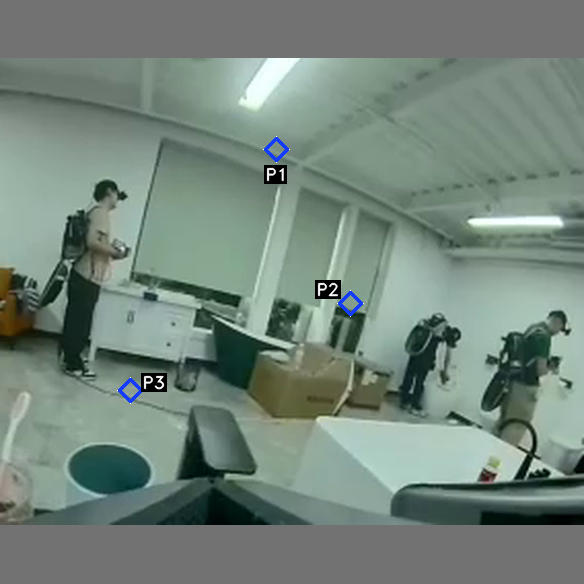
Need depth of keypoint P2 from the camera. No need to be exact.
It's 4.5 m away.

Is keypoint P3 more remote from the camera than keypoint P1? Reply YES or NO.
NO

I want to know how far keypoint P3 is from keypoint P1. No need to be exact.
Best guess: 3.0 m.

